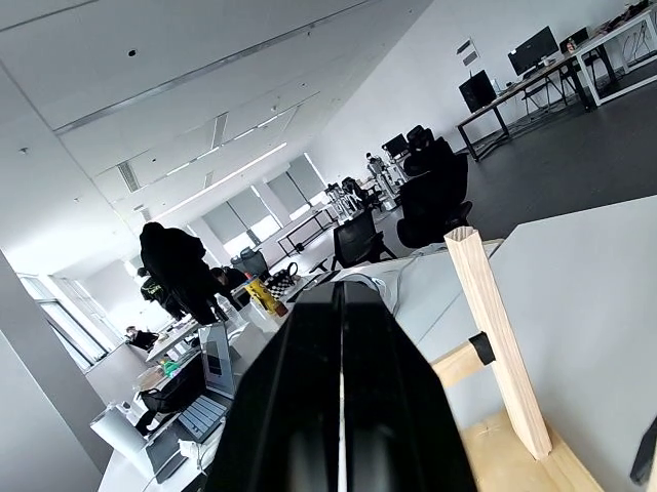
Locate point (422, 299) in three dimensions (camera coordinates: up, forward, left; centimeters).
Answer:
(-7.1, 72.5, -20.2)

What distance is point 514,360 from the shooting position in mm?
281

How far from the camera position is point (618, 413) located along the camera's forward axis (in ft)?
0.966

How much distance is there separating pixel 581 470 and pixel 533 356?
0.167m

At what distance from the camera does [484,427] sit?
356 millimetres

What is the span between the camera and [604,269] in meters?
0.460

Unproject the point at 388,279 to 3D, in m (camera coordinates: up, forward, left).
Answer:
(-0.030, 0.934, -0.159)

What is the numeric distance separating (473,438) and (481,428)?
0.017 m

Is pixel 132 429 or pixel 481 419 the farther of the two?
pixel 132 429

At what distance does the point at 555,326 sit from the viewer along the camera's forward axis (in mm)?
428

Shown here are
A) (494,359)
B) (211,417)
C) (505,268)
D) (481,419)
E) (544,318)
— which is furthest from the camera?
(211,417)

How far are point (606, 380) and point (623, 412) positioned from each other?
0.140 ft

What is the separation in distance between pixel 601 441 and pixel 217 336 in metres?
0.928

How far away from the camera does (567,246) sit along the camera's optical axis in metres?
0.560

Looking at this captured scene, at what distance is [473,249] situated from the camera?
253 mm

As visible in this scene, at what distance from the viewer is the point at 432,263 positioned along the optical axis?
859 mm

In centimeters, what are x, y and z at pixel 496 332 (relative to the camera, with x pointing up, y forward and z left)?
(-5.5, 27.3, -14.0)

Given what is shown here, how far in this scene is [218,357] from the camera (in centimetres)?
98.3

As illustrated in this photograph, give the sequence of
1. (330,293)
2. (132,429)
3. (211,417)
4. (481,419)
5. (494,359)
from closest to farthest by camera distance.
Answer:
(330,293), (494,359), (481,419), (211,417), (132,429)

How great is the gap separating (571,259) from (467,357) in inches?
14.67

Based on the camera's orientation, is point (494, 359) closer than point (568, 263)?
Yes

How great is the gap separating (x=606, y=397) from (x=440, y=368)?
0.592ft

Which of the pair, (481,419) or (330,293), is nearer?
(330,293)
